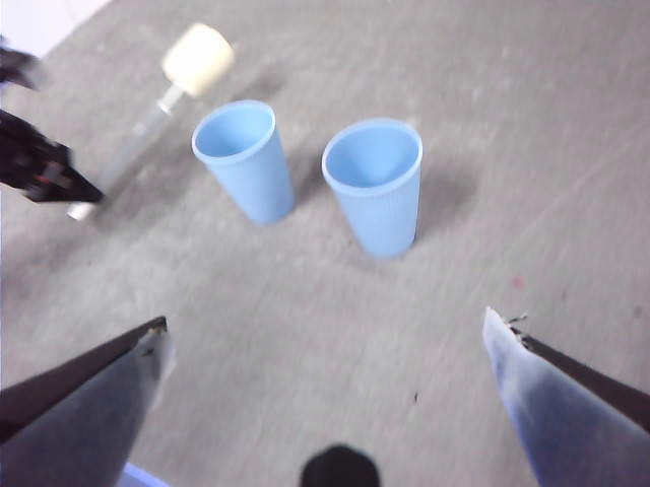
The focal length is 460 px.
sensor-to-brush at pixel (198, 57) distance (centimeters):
53
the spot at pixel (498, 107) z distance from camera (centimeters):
52
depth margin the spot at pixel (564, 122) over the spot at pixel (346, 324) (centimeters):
8
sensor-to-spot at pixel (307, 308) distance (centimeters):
42
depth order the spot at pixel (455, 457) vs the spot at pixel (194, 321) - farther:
spot at pixel (194, 321)
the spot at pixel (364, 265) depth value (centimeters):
44
